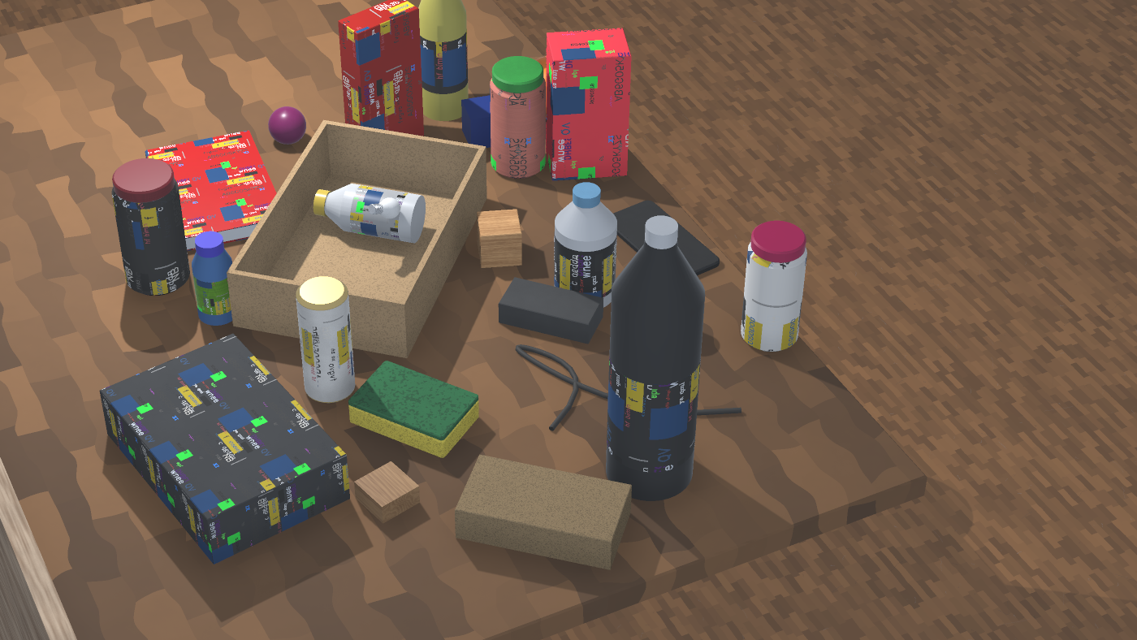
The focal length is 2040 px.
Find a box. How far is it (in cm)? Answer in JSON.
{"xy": [225, 447], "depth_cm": 199.2}
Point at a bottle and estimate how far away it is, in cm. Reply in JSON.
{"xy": [654, 367], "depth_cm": 191.6}
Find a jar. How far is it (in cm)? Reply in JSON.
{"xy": [517, 117], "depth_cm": 238.1}
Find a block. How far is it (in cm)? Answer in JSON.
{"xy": [386, 492], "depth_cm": 200.2}
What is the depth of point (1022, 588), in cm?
286.4
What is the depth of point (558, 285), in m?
2.25
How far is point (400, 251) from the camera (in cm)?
233.0
